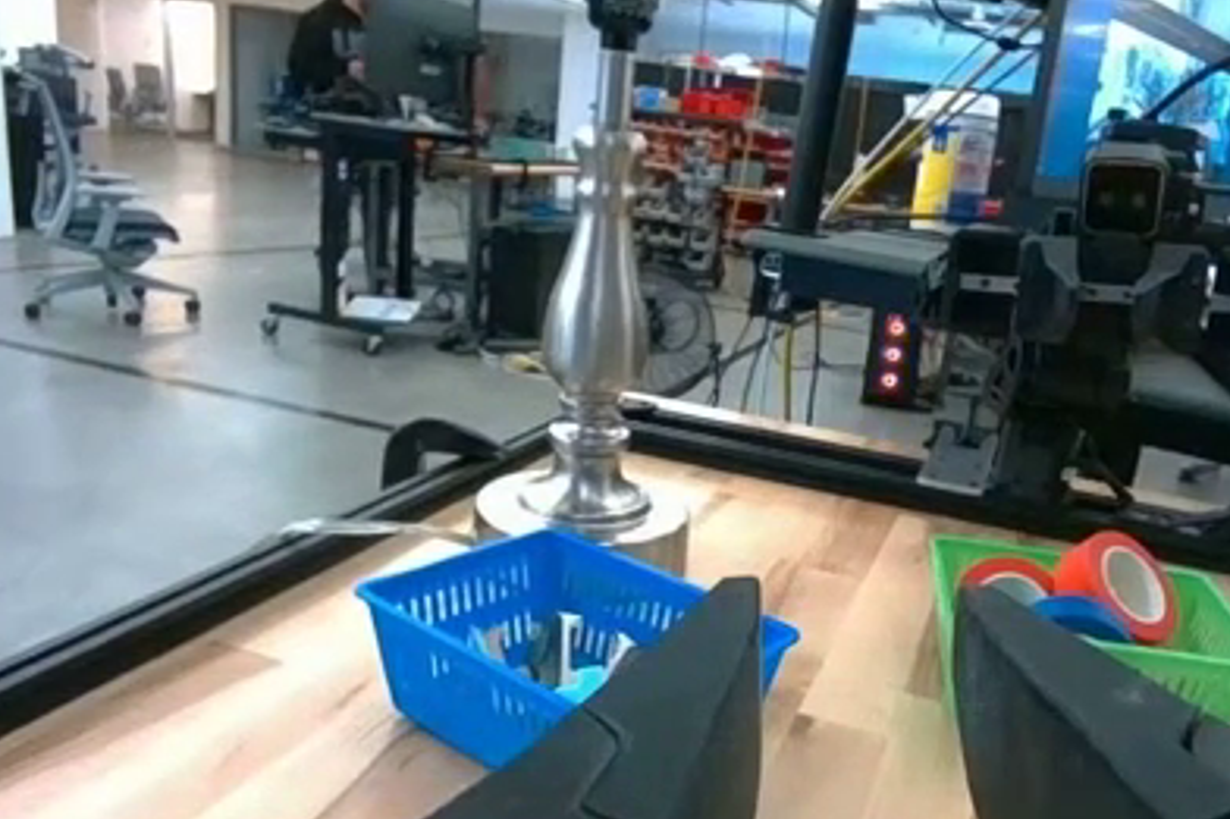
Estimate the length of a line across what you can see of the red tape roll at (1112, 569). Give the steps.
Physical size ≈ 6.1 cm
Edges: (1071, 551), (1178, 616)
Size in pixels = sqrt((1178 - 1071)^2 + (616 - 551)^2) = 125 px
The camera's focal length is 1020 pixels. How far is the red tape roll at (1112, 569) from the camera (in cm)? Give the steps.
Depth = focal length * physical size / size in pixels = 1020 * 6.1 / 125 = 49.8 cm
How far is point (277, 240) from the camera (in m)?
4.512
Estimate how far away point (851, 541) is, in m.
0.623
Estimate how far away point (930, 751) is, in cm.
42.3
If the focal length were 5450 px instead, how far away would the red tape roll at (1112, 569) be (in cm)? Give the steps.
Depth = focal length * physical size / size in pixels = 5450 * 6.1 / 125 = 266.0 cm
